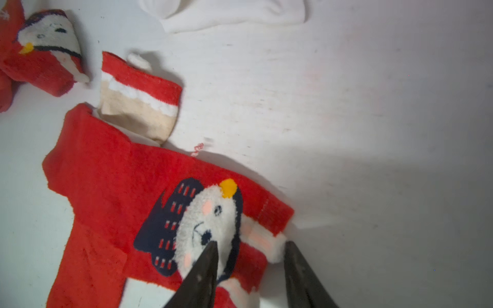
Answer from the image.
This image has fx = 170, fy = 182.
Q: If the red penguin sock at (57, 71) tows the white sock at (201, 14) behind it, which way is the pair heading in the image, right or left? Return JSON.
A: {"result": "left"}
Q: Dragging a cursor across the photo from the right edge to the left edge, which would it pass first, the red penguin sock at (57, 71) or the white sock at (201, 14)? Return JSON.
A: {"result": "the white sock"}
